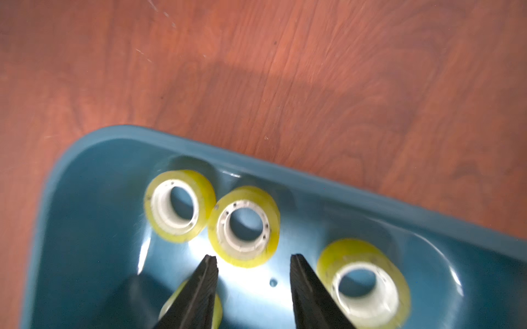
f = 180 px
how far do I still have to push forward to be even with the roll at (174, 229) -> Approximately 3.5 centimeters.
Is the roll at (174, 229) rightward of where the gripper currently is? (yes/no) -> No.
